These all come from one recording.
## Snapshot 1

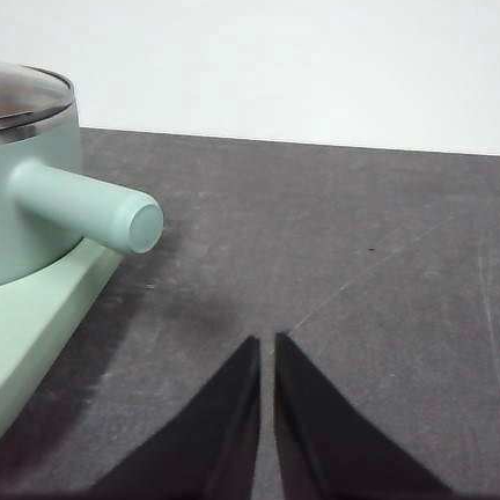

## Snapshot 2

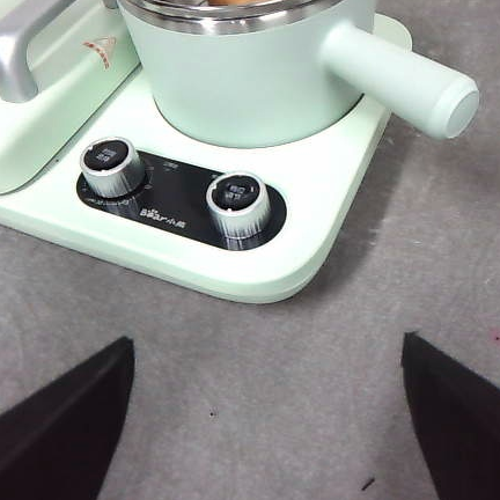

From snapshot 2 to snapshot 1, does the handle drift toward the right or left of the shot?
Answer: Left.
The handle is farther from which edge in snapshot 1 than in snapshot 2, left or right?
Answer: Right.
